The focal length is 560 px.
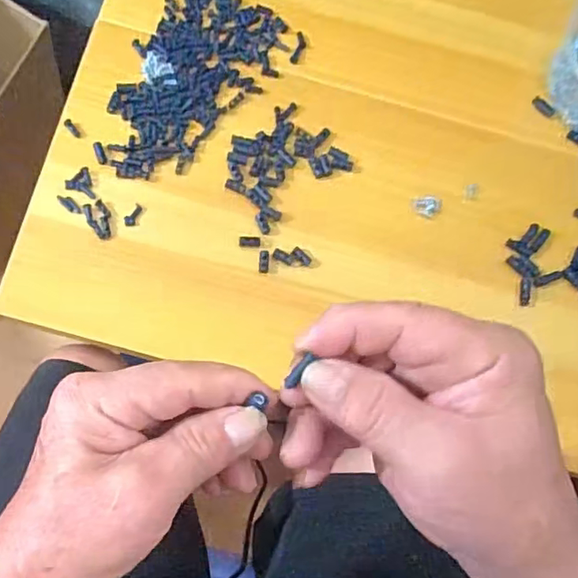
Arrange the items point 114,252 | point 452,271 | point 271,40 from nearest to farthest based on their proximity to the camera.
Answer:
point 114,252 → point 452,271 → point 271,40

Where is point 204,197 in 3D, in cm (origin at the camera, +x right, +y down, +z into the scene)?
(-7.8, -7.2, 50.1)

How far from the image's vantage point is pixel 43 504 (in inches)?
7.07

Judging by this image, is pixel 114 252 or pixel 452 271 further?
pixel 452 271

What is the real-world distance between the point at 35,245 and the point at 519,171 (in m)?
0.432

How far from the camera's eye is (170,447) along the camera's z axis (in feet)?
0.655

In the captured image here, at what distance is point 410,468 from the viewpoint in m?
0.200

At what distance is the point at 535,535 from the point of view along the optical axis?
0.679 ft

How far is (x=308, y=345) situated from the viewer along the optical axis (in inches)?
8.65

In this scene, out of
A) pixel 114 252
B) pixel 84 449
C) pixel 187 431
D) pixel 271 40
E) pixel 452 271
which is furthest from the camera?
pixel 271 40

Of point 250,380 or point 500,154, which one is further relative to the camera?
point 500,154

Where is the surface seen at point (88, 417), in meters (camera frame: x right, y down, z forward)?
(-0.074, 0.048, 0.192)

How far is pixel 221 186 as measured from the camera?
50.9 cm

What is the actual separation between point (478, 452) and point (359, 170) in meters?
0.380

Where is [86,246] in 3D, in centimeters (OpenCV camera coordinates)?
(-17.3, -3.2, 46.5)

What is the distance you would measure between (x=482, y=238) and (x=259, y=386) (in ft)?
1.232

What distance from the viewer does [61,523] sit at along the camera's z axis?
178 mm

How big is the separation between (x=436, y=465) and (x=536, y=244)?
39.9 centimetres

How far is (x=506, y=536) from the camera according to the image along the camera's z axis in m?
0.205

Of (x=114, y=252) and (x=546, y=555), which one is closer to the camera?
(x=546, y=555)

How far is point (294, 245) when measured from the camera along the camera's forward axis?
0.504 metres

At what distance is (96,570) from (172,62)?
18.52 inches

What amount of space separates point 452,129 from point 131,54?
0.981 feet
